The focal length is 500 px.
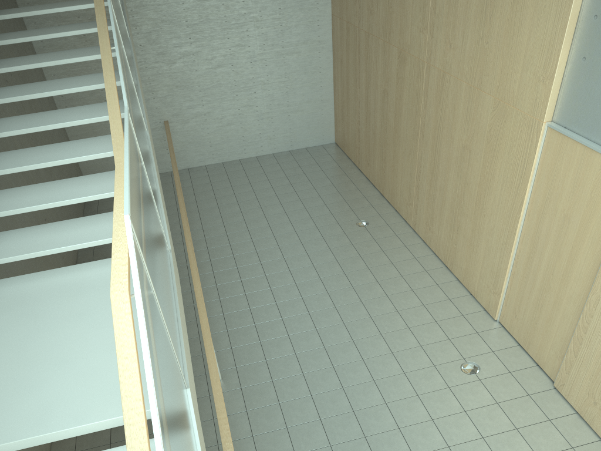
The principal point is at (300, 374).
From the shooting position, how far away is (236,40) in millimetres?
8130

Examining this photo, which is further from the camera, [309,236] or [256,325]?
[309,236]

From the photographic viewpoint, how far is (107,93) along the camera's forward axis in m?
3.59

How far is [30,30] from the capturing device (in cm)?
551

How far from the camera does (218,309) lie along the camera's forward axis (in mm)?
6019

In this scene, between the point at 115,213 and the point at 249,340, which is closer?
the point at 115,213

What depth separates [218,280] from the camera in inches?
255

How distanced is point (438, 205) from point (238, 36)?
4772 millimetres

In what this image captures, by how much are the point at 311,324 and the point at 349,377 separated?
0.97 meters

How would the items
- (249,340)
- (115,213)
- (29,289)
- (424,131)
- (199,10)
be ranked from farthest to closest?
1. (199,10)
2. (424,131)
3. (249,340)
4. (29,289)
5. (115,213)

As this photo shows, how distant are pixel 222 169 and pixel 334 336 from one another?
5.23 m

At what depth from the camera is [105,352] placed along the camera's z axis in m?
3.11

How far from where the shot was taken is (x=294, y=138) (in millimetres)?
9393

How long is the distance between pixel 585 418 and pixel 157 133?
8.10 m

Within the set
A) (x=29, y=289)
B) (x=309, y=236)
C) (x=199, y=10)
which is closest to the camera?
(x=29, y=289)

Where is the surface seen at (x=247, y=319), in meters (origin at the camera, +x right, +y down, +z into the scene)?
(-0.62, -0.65, 5.83)

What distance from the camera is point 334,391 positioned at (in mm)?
4892

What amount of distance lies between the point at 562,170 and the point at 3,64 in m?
5.43

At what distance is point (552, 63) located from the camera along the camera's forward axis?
12.5ft

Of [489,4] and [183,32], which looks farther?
[183,32]

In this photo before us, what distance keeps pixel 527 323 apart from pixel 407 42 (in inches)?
147

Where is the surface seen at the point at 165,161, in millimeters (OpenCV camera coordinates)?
(-2465, -3891, 9087)

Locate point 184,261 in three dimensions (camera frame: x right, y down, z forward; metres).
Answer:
(-1.60, -1.57, 6.89)
